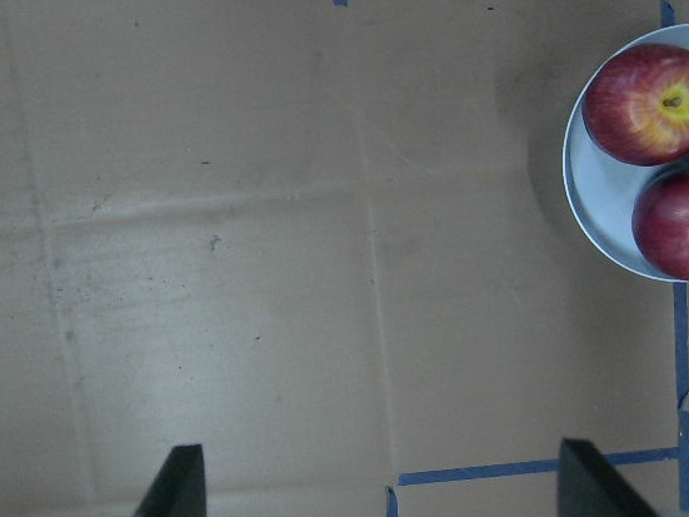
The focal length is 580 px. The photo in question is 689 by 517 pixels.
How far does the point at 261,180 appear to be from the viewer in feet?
1.447

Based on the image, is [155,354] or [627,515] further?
[155,354]

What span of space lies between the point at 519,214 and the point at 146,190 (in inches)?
11.25

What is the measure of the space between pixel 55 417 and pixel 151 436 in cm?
7.9

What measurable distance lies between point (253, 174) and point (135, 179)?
90 mm

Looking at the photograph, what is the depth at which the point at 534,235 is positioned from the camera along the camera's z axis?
0.448m

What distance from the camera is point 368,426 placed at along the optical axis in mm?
470

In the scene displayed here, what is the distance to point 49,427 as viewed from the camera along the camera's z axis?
469 mm

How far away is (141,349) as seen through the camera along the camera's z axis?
460 mm

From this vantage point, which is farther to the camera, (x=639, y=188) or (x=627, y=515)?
(x=639, y=188)

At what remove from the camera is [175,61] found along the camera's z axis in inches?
16.84

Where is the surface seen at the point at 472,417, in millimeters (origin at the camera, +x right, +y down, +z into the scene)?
(102, 127, 469)

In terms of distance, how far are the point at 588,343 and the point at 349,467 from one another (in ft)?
0.703

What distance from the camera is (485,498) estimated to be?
48.0 centimetres

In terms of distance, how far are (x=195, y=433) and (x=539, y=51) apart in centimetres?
39.8

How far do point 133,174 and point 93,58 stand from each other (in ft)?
0.296

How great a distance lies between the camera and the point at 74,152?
1.434 feet

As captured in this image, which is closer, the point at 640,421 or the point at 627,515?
the point at 627,515

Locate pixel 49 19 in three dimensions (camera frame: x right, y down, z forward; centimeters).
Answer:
(-21.9, -17.7, 42.3)

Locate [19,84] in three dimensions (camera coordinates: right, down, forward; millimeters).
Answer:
(-245, -131, 430)

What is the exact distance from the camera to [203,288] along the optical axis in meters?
0.453

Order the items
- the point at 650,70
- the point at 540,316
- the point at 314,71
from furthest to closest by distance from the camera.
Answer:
1. the point at 540,316
2. the point at 314,71
3. the point at 650,70

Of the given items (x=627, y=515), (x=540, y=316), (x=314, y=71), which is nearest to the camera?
(x=627, y=515)
